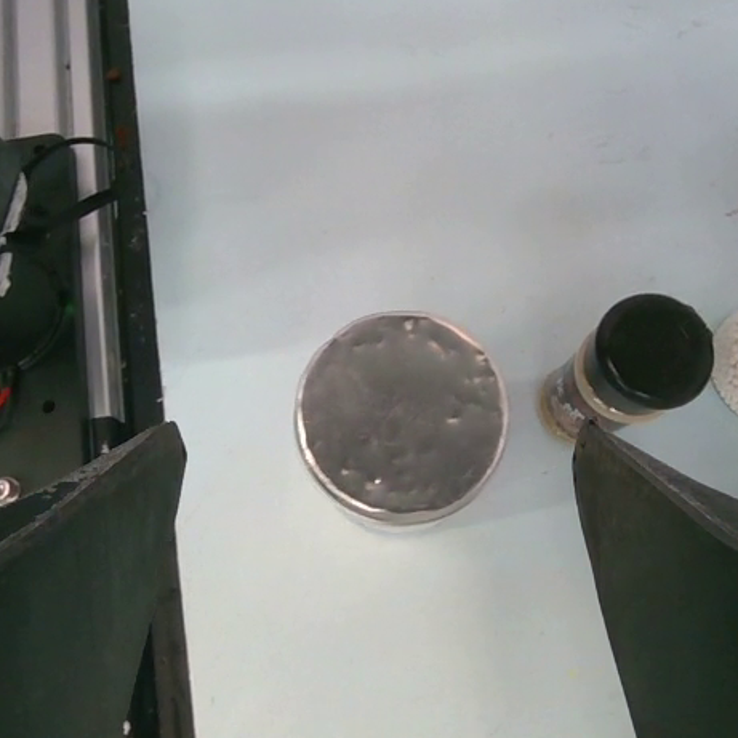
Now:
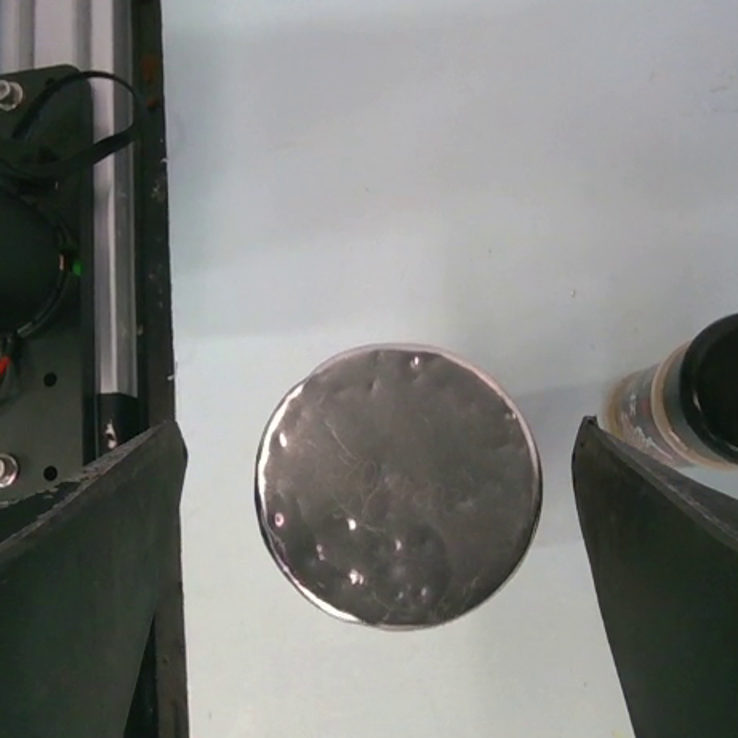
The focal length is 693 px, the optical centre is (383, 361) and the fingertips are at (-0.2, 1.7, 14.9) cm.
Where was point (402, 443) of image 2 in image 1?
[405, 380]
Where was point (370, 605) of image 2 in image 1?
[393, 500]
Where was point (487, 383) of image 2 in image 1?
[461, 336]
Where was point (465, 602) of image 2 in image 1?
[461, 490]
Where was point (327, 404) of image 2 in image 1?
[348, 356]
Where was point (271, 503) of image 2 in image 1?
[310, 432]
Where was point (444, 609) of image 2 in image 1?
[446, 496]
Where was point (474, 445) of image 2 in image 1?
[458, 378]
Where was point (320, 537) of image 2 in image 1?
[351, 453]
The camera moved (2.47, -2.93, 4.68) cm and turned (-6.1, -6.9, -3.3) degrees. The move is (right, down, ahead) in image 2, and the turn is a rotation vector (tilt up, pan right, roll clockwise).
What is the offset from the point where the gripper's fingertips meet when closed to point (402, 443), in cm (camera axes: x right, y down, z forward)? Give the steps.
Same point in image 1: (405, 380)
Lens distortion: small
With the camera's turn undone = (405, 380) rotated by (6.1, 6.9, 3.3) degrees = (490, 310)
Shift in y = 310 - 443 = -133 px
Pixels from centre = 310 - 361 = -51 px
Depth = (focal length × move down - pixels from centre × move ahead) / shift = (693 × (-2.93) - (-51) × 4.68) / (-133) = (-2030.49 - (-238.68)) / (-133) = -1791.81 / (-133) = 13.5 cm
Right of the camera = (x - centre x) × depth / focal length = (402 - 383) × 13.5 / 693 = 0.4 cm
Down from the camera = (y - centre y) × depth / focal length = (443 - 361) × 13.5 / 693 = 1.6 cm
From the fingertips = (right, down, depth) - fingertips = (0.4, 1.6, 13.5) - (-0.2, 1.7, 14.9) = (0.6, -0.1, -1.4) cm
If I closed now, would that point be between the fingertips? maybe
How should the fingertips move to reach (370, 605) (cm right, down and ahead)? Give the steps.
Same point in image 1: (393, 500)
Lens distortion: small
With the camera's turn undone = (393, 500) rotated by (6.1, 6.9, 3.3) degrees = (470, 428)
Shift in y = 428 - 605 = -177 px
Pixels from centre = 428 - 361 = 67 px
Depth = (focal length × move down - pixels from centre × move ahead) / shift = (693 × (-2.93) - 67 × 4.68) / (-177) = (-2030.49 - 313.56) / (-177) = -2344.05 / (-177) = 13.2 cm
Right of the camera = (x - centre x) × depth / focal length = (370 - 383) × 13.2 / 693 = -0.2 cm
Down from the camera = (y - centre y) × depth / focal length = (605 - 361) × 13.2 / 693 = 4.6 cm
From the fingertips = (right, down, depth) - fingertips = (-0.2, 4.6, 13.2) - (-0.2, 1.7, 14.9) = (0.0, 2.9, -1.7) cm
If I closed now, would that point be between the fingertips? maybe
